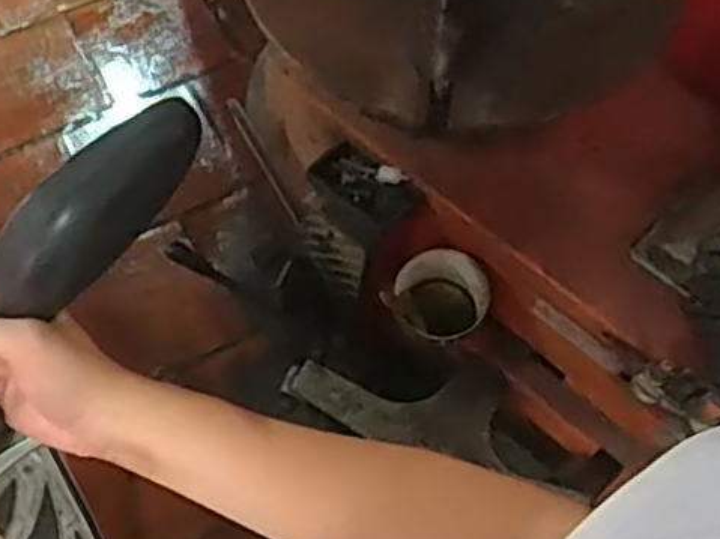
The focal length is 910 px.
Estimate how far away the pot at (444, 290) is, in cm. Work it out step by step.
Opposite edges: (383, 297), (491, 297)
Actual size: about 15.2 cm
Apparent size = 491 - 383 = 108 px
Distance from the camera = focal length * actual size / apparent size = 910 * 15.2 / 108 = 128.1 cm
